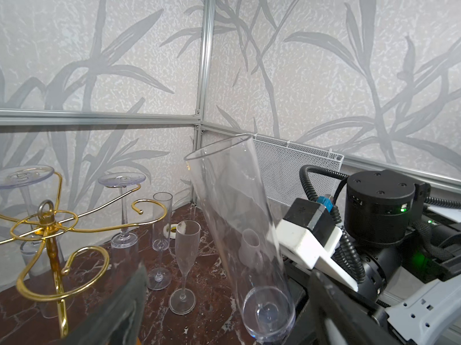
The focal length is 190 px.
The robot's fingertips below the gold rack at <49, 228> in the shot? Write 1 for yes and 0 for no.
1.
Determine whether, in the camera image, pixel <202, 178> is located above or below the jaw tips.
In the camera image, pixel <202, 178> is above the jaw tips.
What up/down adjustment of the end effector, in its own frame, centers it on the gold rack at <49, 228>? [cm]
Go 6.4 cm down.
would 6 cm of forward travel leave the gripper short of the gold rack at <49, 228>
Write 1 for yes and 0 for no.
1
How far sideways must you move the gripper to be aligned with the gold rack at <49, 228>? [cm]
I'd say 20.0 cm left.
